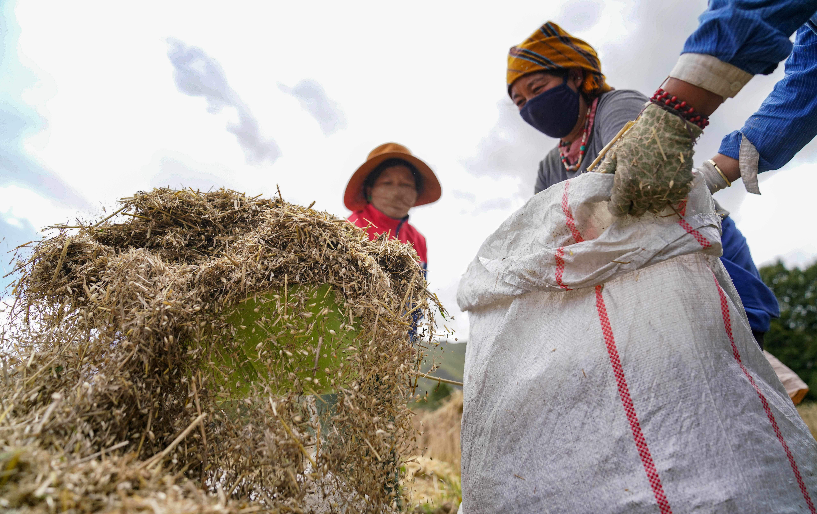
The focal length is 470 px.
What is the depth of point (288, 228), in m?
0.831
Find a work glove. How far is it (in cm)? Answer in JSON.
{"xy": [651, 163], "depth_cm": 74.1}
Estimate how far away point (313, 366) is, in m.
0.784
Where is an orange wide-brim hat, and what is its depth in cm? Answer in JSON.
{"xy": [379, 157], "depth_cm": 175.7}
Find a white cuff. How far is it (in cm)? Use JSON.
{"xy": [710, 74], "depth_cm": 73.1}
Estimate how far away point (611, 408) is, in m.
0.748
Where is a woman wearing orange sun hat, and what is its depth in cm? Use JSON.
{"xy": [390, 195], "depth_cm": 174.4}
